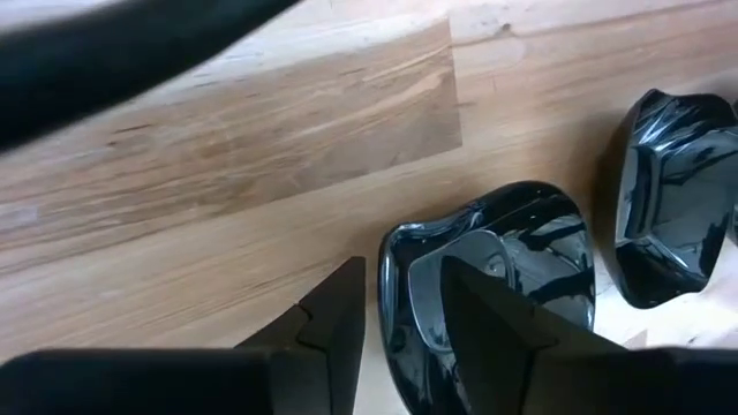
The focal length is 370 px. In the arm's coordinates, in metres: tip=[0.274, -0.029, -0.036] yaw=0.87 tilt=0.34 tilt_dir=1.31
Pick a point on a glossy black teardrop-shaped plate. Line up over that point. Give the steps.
Glossy black teardrop-shaped plate: at (664, 220)
Going straight down, the gripper lands at: (406, 276)
Offset right in the picture ≈ 0.120 m
Offset up in the picture ≈ 0.005 m
Picture right, in the arm's axes = (cos(yaw), sin(yaw)) = (cos(0.87), sin(0.87)) = (0.645, 0.764)
Picture up, in the arm's axes = (-sin(yaw), cos(yaw)) = (-0.764, 0.645)
Move = offset right × picture right + offset up × picture up = 0.120 × (0.645, 0.764) + 0.005 × (-0.764, 0.645) = (0.074, 0.095) m
Goal = tip + move = (0.274, -0.029) + (0.074, 0.095) = (0.348, 0.066) m
Distance to move = √(0.074² + 0.095²) = 0.120 m
Lined up already (within 0.02 m)? 0.120 ≥ 0.02, so no
